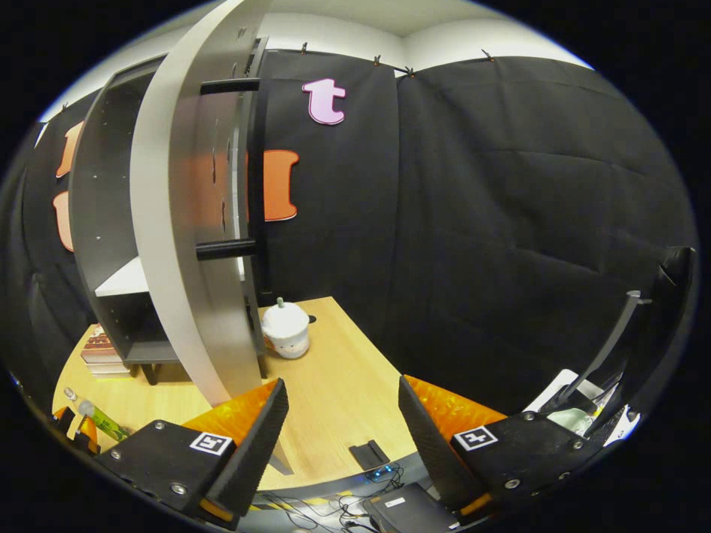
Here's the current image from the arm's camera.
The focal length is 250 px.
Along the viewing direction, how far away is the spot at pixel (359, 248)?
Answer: 113.2 cm
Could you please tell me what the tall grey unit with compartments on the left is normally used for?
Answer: It is normally used for storing or displaying things on its shelves.
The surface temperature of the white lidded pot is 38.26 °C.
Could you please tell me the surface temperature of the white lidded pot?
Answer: 38.26 °C
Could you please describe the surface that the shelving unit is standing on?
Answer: It is standing on a light wooden tabletop.
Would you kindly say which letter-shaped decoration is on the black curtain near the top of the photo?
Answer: A pink letter t.
